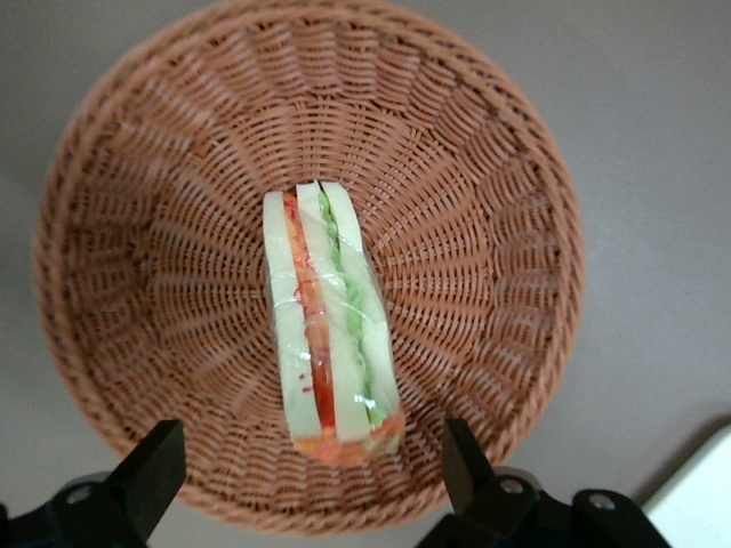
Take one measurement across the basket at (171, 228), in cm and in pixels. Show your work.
Real span ≈ 29.2 cm
Edge pixels: (35, 267), (583, 267)
Apparent span = 583 - 35 = 548 px
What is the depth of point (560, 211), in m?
0.231
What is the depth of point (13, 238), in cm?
28.5
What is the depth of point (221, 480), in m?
0.263
